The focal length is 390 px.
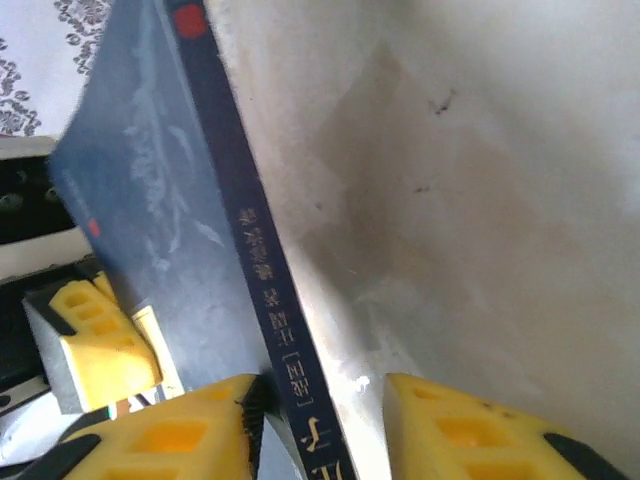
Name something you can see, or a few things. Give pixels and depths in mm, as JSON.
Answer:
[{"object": "book", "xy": [160, 220], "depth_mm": 108}]

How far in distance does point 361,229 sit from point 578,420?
79 mm

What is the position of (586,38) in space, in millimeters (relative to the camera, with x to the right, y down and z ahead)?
(38, -29, 55)

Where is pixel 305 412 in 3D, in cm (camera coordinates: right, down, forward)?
(-0.3, 3.5, 8.2)

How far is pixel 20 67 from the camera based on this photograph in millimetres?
473

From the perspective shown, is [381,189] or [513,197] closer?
[513,197]

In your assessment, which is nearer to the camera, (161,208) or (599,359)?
(599,359)

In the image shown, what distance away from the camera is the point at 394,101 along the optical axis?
0.098 m

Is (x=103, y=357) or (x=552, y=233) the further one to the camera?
(x=103, y=357)

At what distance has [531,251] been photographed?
0.073m

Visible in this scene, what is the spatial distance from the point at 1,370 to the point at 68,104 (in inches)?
17.86

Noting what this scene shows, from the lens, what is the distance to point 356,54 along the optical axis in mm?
108

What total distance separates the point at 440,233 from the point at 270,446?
2.78 inches

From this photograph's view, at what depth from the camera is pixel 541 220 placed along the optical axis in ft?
0.229

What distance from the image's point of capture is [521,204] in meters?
0.072

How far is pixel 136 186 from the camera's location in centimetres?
11.2

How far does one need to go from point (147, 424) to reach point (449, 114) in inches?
3.28

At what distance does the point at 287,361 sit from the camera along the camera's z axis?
3.20 inches
